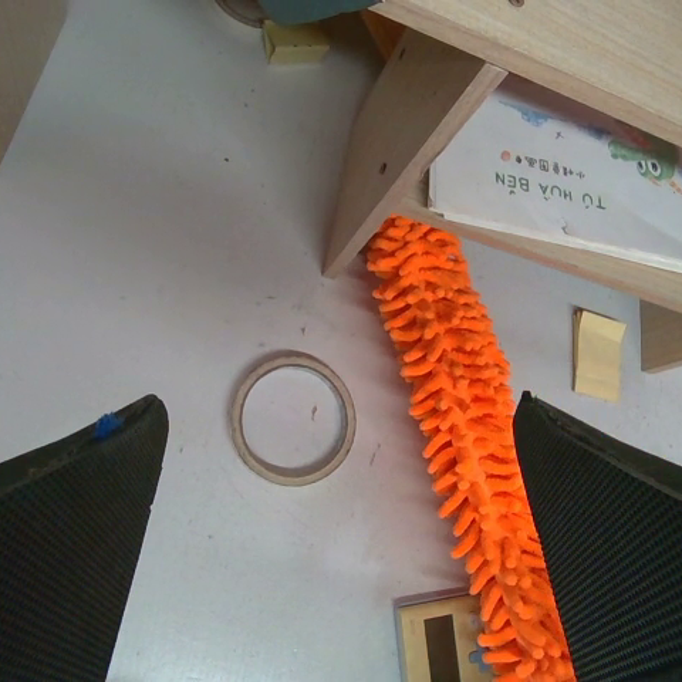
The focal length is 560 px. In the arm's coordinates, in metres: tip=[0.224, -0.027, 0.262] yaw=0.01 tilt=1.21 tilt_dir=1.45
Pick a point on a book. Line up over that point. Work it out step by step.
Book: at (539, 166)
Going straight down, the gripper lands at: (218, 476)
Offset right in the image ≈ 0.176 m
Offset up in the image ≈ 0.191 m
Image right, in the arm's axes = (cos(yaw), sin(yaw)) = (cos(0.01), sin(0.01)) = (1.000, 0.010)
Image up, in the arm's axes = (-sin(yaw), cos(yaw)) = (-0.010, 1.000)
Move = offset right × image right + offset up × image up = 0.176 × (1.000, 0.010) + 0.191 × (-0.010, 1.000) = (0.174, 0.193) m
Target = tip + move = (0.224, -0.027) + (0.174, 0.193) = (0.398, 0.166) m
Distance to move = √(0.174² + 0.193²) = 0.260 m
Lined up before moving (within 0.02 m)? 0.260 ≥ 0.02, so no
